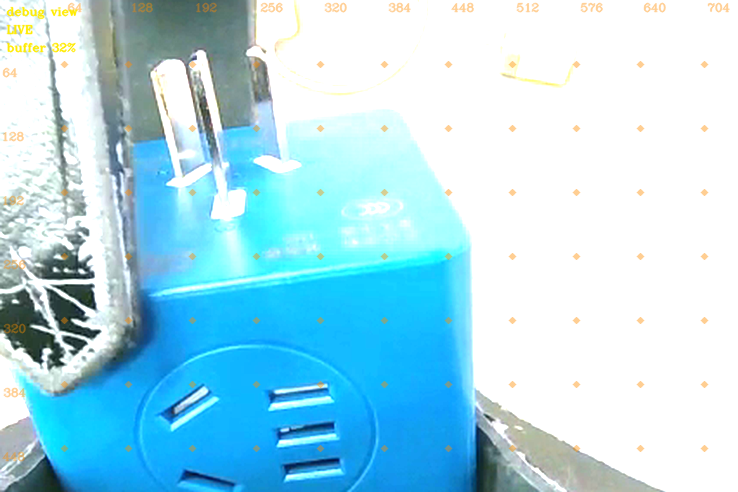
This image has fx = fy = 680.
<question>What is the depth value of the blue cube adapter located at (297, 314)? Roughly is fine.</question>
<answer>It's 8cm away.</answer>
